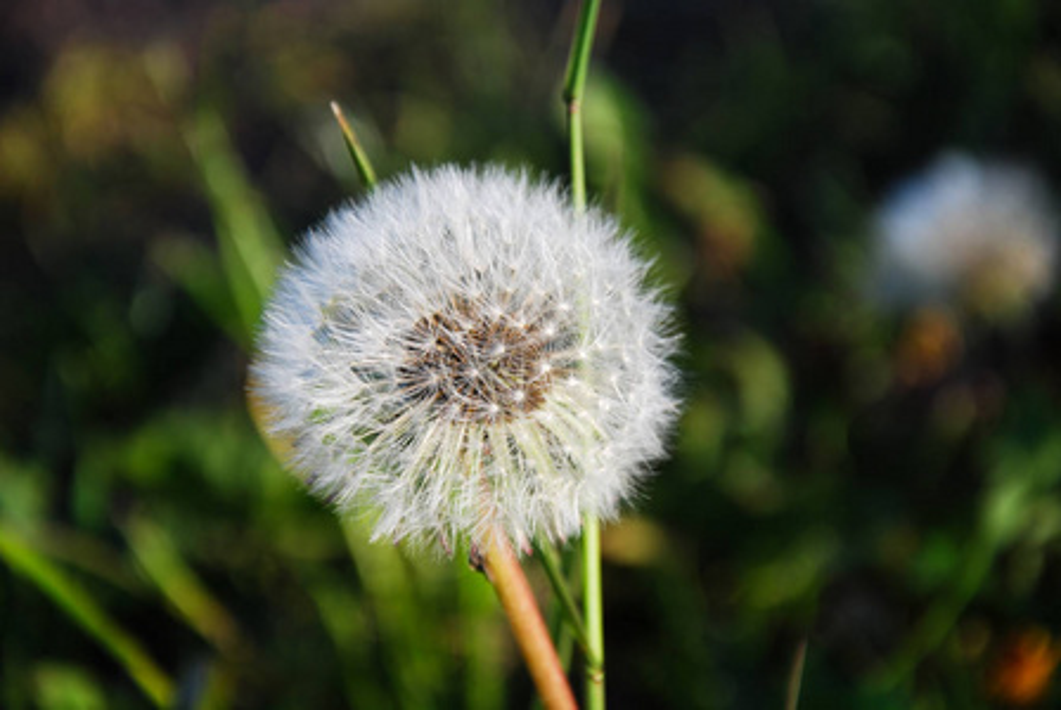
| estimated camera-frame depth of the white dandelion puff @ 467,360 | 6.2 in |
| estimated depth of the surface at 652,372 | 6.2 in |
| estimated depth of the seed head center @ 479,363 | 6.2 in |
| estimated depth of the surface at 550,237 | 6.2 in |
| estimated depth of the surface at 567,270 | 6.2 in |
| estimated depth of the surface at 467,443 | 6.1 in |
